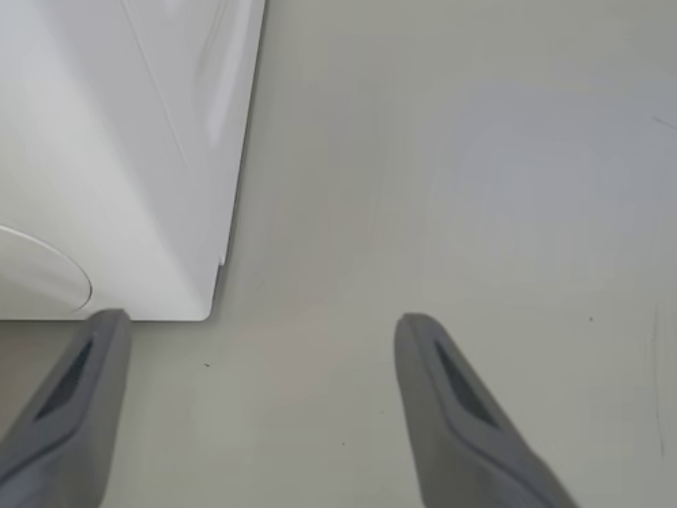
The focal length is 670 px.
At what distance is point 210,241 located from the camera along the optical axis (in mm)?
347

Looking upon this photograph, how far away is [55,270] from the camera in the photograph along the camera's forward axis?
31.1cm

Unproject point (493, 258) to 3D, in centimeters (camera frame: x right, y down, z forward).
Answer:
(8.1, 0.2, 37.8)

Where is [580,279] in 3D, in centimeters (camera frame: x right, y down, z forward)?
(12.1, 1.3, 36.7)

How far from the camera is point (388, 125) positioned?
43.9 centimetres

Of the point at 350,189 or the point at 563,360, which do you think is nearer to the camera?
the point at 563,360

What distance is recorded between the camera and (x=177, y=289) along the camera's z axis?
1.054ft

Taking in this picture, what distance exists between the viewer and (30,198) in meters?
0.26

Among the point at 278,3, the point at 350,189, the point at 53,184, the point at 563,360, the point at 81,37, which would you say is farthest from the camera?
the point at 278,3

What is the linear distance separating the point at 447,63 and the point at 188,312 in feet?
0.82

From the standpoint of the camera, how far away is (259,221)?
40.7 cm

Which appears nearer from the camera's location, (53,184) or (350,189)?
(53,184)

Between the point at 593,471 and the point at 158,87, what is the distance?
0.25m

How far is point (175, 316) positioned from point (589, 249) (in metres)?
0.22

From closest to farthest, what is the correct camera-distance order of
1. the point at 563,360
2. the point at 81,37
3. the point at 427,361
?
the point at 427,361 → the point at 81,37 → the point at 563,360

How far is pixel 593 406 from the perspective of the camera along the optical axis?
0.33m

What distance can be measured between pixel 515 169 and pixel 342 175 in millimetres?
99

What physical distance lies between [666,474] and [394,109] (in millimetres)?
251

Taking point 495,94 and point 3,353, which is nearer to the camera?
point 3,353

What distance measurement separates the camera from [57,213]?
27.0cm

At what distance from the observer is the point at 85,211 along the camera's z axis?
27.0 cm

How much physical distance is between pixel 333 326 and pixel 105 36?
0.647 ft

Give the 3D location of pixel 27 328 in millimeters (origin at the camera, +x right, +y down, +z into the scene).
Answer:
(-181, 45, 380)
